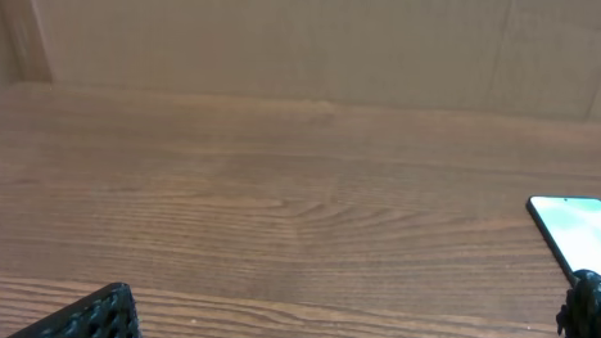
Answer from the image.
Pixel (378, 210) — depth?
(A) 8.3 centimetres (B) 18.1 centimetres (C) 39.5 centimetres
C
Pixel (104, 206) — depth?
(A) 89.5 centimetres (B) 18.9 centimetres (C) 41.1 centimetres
C
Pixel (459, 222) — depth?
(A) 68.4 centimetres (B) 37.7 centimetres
B
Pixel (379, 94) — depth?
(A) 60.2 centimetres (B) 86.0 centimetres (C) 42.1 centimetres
A
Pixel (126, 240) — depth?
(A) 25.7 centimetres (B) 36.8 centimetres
B
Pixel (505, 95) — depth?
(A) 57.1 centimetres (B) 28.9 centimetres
A
